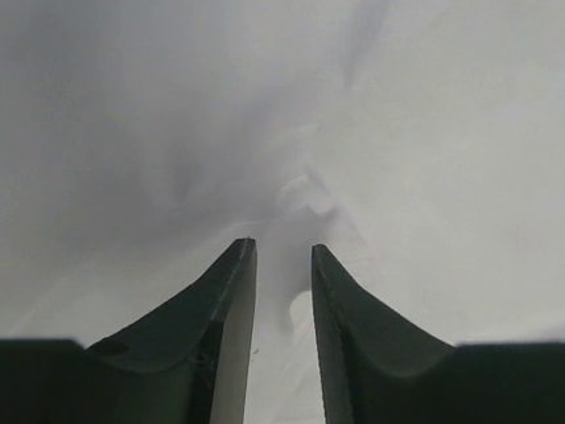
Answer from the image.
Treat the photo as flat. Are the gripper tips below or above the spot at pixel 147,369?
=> The gripper tips appear above the spot at pixel 147,369 in the photo.
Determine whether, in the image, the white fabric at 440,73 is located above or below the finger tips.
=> The white fabric at 440,73 appears above the finger tips in the image.
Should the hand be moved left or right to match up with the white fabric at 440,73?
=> Going by the photo, right.
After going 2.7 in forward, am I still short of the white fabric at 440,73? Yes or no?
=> No
